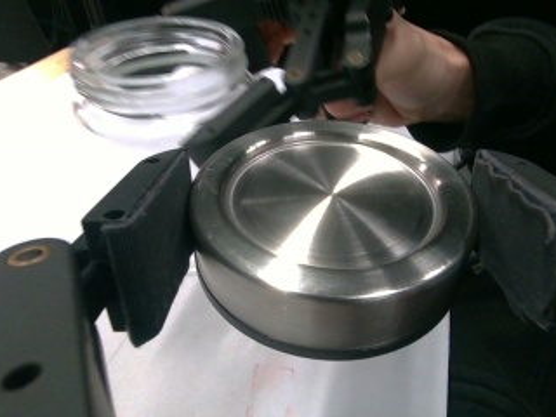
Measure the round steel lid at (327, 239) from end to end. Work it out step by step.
Real span ≈ 6.7 cm
Endpoints: (197, 239), (471, 239)
Span in the image = 471 - 197 = 274 px
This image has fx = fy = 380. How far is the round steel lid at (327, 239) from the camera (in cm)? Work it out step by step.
Distance = focal length * real span / span in the image = 380 * 6.7 / 274 = 9.3 cm
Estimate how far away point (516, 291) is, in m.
0.089
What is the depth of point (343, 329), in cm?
8.3
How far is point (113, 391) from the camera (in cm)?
21.8
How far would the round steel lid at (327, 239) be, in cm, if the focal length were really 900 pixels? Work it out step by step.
Distance = focal length * real span / span in the image = 900 * 6.7 / 274 = 22.0 cm
